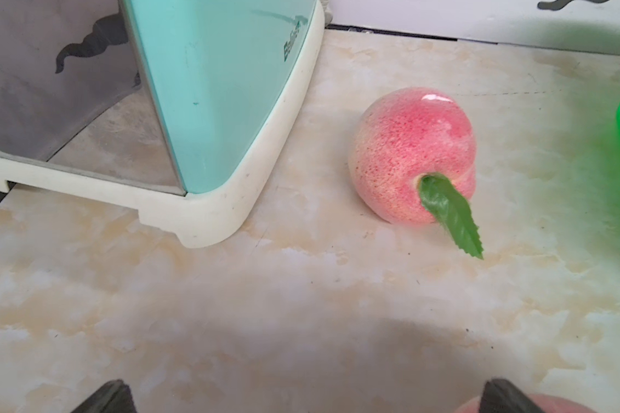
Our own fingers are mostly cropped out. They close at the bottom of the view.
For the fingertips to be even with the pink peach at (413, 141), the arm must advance 11 cm.
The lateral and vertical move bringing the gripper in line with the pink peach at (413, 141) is 6 cm right and 3 cm up.
